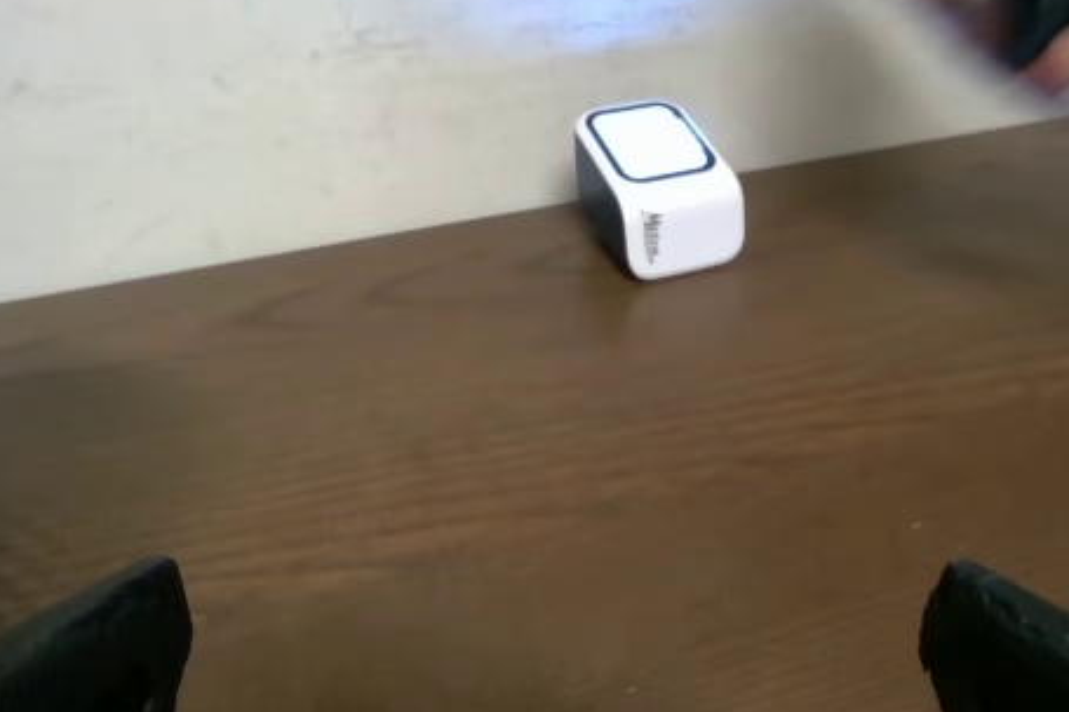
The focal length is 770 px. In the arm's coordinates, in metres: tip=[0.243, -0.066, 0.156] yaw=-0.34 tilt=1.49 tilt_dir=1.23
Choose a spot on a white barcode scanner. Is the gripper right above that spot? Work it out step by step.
White barcode scanner: at (656, 186)
Where the gripper would land: below the image
Error right in the image ~ 0.064 m
Error up in the image ~ 0.410 m
Image right, in the arm's axes = (cos(yaw), sin(yaw)) = (cos(-0.34), sin(-0.34)) = (0.943, -0.333)
Image up, in the arm's axes = (-sin(yaw), cos(yaw)) = (0.333, 0.943)
Move = error right * image right + error up * image up = 0.064 * (0.943, -0.333) + 0.410 * (0.333, 0.943) = (0.197, 0.365) m
Target = tip + move = (0.243, -0.066) + (0.197, 0.365) = (0.440, 0.299) m
Distance to move = sqrt(0.197**2 + 0.365**2) = 0.415 m
Lined up (within 0.02 m)? 0.415 >= 0.02, so no
